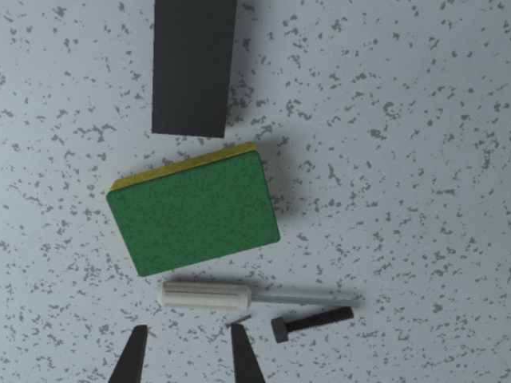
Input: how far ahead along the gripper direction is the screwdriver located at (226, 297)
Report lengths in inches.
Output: ~4.1 in
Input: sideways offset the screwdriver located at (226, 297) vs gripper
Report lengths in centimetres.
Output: Right by 2.0 cm
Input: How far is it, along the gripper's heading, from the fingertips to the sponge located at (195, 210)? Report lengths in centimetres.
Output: ~9.7 cm
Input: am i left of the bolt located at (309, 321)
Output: Yes
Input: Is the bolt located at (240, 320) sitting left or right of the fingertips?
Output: Right
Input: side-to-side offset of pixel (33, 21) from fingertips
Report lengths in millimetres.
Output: Left by 87 mm
